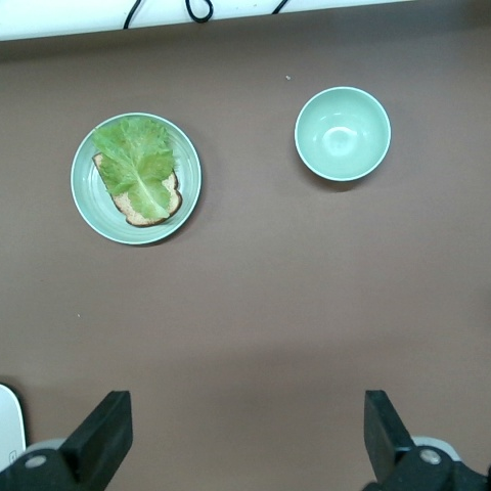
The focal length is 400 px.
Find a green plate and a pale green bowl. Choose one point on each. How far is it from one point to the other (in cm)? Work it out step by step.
Green plate: at (94, 205), depth ≈ 60.7 cm
Pale green bowl: at (343, 132), depth ≈ 59.8 cm
Difference in the image plane ≈ 39.5 cm
Depth difference = 60.7 - 59.8 = 0.9 cm
Straight-line distance = √(difference in the image plane² + depth difference²) = √(39.5² + 0.9²) = 39.5 cm
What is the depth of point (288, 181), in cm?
61.3
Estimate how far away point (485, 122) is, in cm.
60.5
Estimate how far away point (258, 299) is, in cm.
61.2
